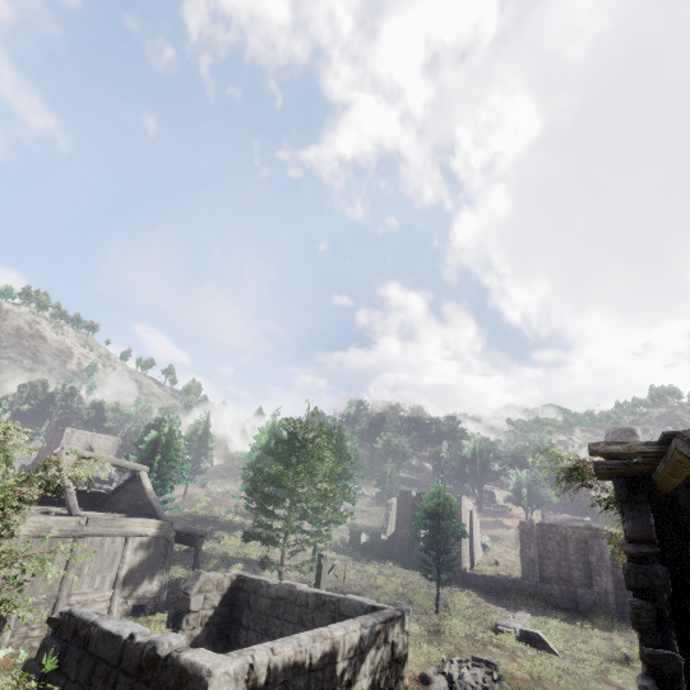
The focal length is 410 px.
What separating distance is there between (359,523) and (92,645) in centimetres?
5050

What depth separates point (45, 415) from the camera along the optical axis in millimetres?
75090

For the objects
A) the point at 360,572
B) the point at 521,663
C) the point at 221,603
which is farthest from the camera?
the point at 360,572

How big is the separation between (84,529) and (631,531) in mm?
21791

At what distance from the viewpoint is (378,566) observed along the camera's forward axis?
34.1 metres

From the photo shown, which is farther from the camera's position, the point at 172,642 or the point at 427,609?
the point at 427,609

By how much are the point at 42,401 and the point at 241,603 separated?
265ft

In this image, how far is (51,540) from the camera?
18.6m

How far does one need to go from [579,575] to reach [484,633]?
41.5 feet

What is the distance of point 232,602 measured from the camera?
1245cm

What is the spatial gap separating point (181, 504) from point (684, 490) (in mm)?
57136

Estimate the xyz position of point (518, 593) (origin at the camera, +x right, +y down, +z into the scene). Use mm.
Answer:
(13483, 19210, 31736)

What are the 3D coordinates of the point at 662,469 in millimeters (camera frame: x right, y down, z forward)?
(3925, 1543, 4925)

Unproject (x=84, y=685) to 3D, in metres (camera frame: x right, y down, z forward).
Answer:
(-3.99, 5.25, 6.70)

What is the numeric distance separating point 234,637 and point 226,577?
1534 millimetres

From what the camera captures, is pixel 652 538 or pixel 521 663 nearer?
pixel 652 538

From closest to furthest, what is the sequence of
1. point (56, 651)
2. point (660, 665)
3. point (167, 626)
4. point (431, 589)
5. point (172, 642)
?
point (660, 665)
point (172, 642)
point (56, 651)
point (167, 626)
point (431, 589)

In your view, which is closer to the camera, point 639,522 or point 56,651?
point 639,522

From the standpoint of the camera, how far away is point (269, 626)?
11.5m

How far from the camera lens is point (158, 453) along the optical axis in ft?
112

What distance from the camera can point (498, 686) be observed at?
17.9 metres

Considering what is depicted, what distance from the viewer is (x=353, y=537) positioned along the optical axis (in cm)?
3984

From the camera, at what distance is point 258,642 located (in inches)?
454
